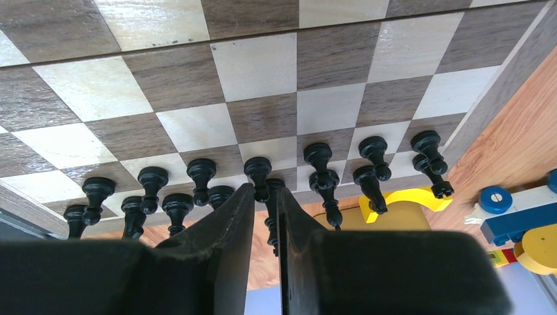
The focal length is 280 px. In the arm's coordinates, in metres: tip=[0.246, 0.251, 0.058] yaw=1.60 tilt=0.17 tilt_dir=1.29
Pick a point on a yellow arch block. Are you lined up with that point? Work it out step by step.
Yellow arch block: pixel (420, 196)
Going straight down, the gripper lands at: (261, 170)
Error right in the image ≈ 0.146 m
Error up in the image ≈ -0.105 m
Image right, in the arm's axes = (cos(yaw), sin(yaw)) = (cos(1.60), sin(1.60)) = (-0.029, 1.000)
Image up, in the arm's axes = (-sin(yaw), cos(yaw)) = (-1.000, -0.029)
Move = error right × image right + error up × image up = 0.146 × (-0.029, 1.000) + (-0.105) × (-1.000, -0.029) = (0.101, 0.149) m
Target = tip + move = (0.246, 0.251) + (0.101, 0.149) = (0.347, 0.400) m
Length of the move = √(0.101² + 0.149²) = 0.180 m
Lined up (within 0.02 m)? 0.180 ≥ 0.02, so no
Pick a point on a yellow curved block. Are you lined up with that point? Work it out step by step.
Yellow curved block: pixel (536, 249)
Going straight down, the gripper lands at: (261, 170)
Error right in the image ≈ 0.252 m
Error up in the image ≈ -0.141 m
Image right, in the arm's axes = (cos(yaw), sin(yaw)) = (cos(1.60), sin(1.60)) = (-0.029, 1.000)
Image up, in the arm's axes = (-sin(yaw), cos(yaw)) = (-1.000, -0.029)
Move = error right × image right + error up × image up = 0.252 × (-0.029, 1.000) + (-0.141) × (-1.000, -0.029) = (0.134, 0.256) m
Target = tip + move = (0.246, 0.251) + (0.134, 0.256) = (0.380, 0.507) m
Length of the move = √(0.134² + 0.256²) = 0.289 m
Lined up (within 0.02 m)? 0.289 ≥ 0.02, so no
